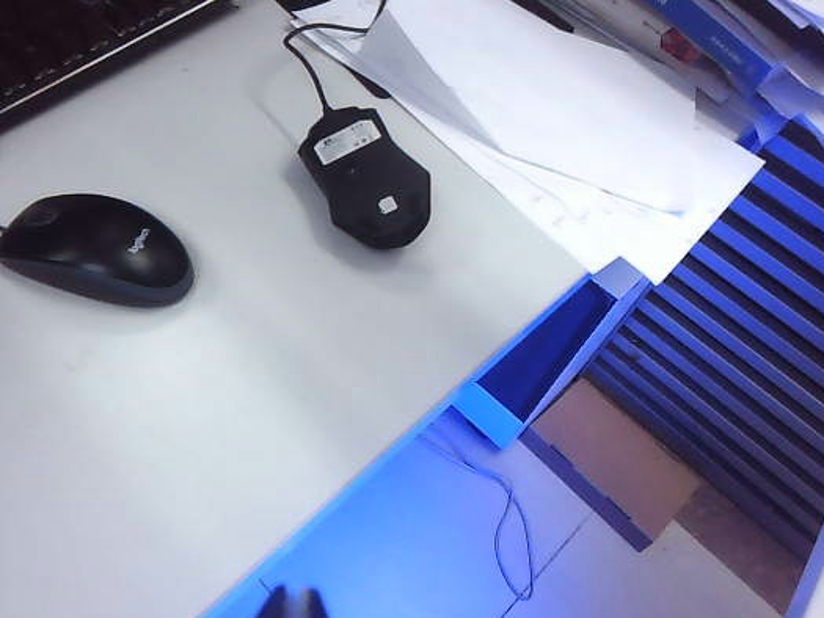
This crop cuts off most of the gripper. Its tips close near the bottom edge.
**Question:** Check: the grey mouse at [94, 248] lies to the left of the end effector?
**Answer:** yep

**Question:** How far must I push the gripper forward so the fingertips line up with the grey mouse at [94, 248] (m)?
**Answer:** 0.301

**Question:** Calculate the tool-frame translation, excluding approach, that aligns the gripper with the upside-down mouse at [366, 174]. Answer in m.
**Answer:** 0.006 to the right and 0.067 down

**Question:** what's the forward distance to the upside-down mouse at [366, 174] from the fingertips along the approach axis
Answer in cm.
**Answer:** 38.9

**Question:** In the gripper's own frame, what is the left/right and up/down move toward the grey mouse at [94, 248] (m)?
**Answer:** 0.145 to the left and 0.082 down

